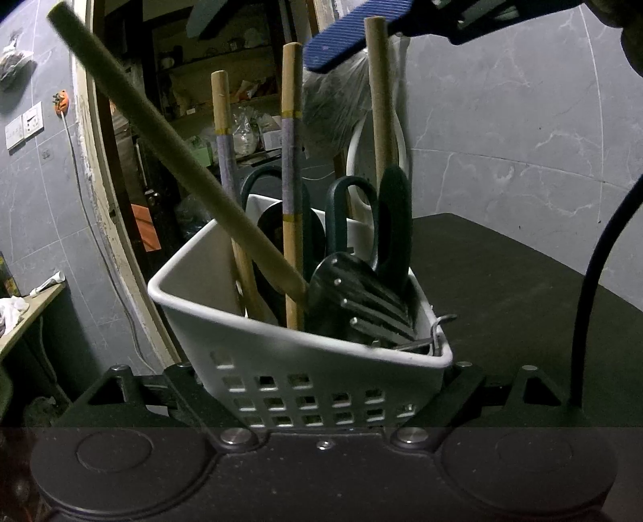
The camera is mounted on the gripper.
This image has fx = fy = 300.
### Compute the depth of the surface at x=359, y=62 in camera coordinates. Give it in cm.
56 cm from the camera.

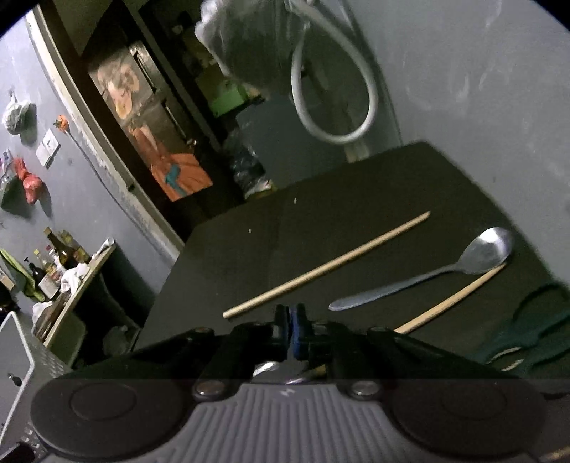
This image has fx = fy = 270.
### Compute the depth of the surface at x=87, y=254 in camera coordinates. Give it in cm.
100 cm from the camera.

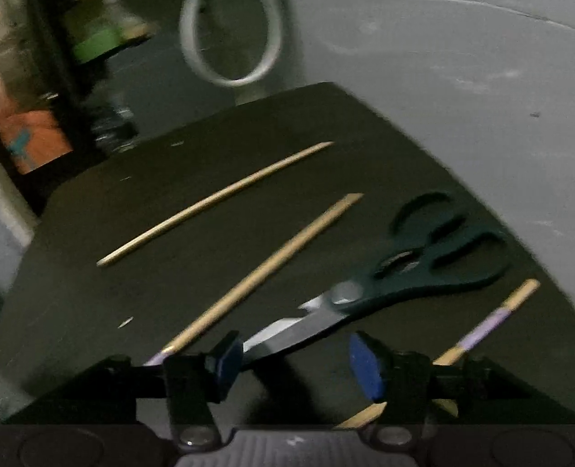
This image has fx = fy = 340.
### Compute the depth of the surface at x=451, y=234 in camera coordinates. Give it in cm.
21 cm from the camera.

